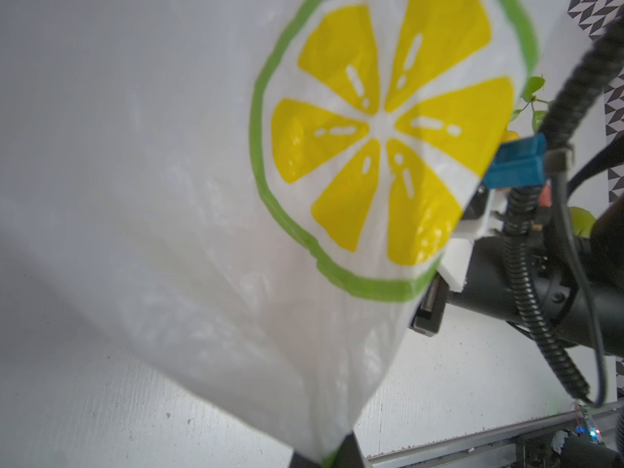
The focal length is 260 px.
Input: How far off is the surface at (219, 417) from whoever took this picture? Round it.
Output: 19 centimeters.
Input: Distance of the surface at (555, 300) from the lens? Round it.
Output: 15 centimeters.
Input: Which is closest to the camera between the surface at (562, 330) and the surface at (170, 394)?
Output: The surface at (562, 330).
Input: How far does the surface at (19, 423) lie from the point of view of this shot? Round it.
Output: 14 centimeters.
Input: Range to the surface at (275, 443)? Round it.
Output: 20 centimeters.
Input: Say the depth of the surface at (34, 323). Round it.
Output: 15 centimeters.
